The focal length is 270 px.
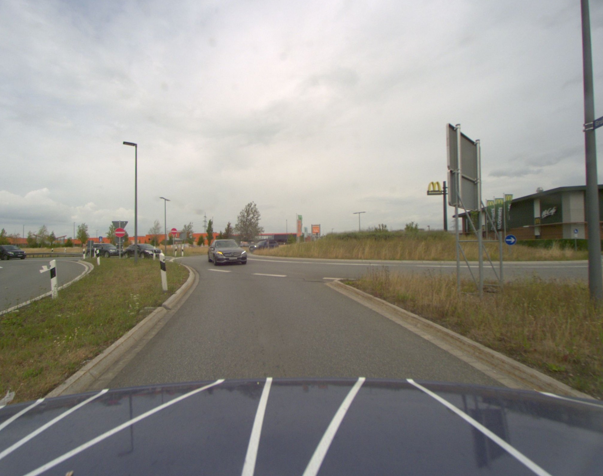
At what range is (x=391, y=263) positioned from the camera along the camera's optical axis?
15290 mm

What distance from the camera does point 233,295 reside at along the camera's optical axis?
7570mm

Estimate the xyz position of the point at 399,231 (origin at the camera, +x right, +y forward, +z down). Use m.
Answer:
(9.28, 28.21, -0.58)

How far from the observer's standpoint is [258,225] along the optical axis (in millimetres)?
60175

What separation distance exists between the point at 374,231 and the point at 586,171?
71.1ft

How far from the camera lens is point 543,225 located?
170 feet

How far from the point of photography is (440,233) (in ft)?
78.4

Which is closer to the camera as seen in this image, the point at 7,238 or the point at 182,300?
the point at 182,300

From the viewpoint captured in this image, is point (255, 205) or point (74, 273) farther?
point (255, 205)

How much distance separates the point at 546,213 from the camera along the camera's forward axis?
167ft

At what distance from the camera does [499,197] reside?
57.3 meters

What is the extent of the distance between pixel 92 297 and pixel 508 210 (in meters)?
63.7

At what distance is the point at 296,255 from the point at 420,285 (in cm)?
1434

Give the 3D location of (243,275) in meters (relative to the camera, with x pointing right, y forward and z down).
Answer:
(-2.50, 11.28, 1.61)

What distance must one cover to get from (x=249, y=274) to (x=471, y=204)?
8327 millimetres

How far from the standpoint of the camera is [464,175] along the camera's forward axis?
6.26 metres

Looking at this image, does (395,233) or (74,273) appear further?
(395,233)

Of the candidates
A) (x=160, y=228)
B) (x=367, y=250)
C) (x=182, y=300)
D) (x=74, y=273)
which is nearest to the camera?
(x=182, y=300)

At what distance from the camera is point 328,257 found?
17.9m

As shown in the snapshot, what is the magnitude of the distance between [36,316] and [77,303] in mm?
1237

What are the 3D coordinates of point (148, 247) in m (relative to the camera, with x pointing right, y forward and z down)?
(-14.54, 24.13, 0.96)

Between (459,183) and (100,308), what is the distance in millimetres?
8368

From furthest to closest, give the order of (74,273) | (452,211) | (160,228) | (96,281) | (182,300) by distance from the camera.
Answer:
(160,228), (74,273), (96,281), (182,300), (452,211)
